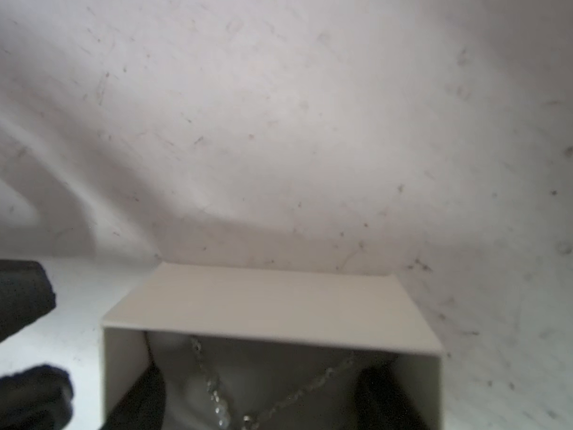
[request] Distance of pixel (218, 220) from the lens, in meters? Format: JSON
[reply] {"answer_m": 0.095}
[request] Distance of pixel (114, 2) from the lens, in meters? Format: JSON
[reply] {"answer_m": 0.081}
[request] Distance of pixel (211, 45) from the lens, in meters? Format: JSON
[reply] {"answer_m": 0.083}
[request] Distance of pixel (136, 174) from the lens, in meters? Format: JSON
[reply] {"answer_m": 0.092}
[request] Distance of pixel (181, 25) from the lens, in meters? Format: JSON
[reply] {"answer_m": 0.082}
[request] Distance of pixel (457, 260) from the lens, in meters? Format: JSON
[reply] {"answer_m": 0.096}
